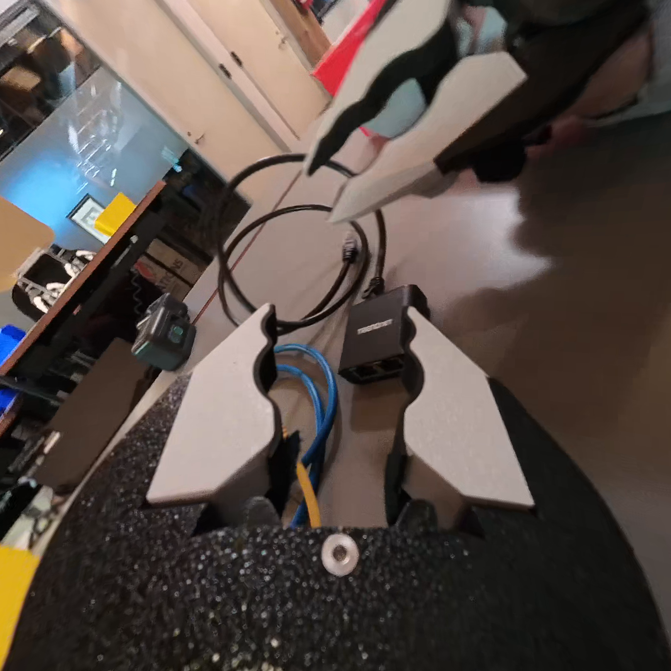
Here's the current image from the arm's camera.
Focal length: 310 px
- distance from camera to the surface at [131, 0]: 3146 mm
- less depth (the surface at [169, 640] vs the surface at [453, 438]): the surface at [169, 640]
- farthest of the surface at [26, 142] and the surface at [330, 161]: the surface at [26, 142]
